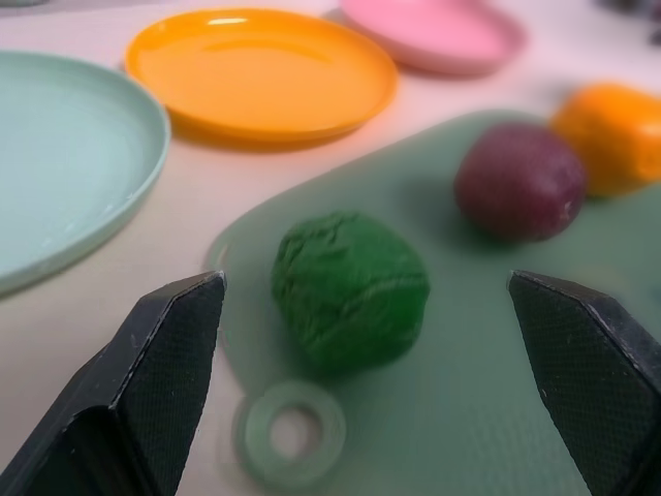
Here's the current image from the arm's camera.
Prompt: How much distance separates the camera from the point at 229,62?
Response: 32.2 cm

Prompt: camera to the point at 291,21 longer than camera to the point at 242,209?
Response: Yes

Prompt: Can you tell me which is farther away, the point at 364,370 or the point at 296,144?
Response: The point at 296,144

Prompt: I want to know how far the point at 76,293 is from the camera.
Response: 17.1 cm

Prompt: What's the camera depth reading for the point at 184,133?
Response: 25.8 cm

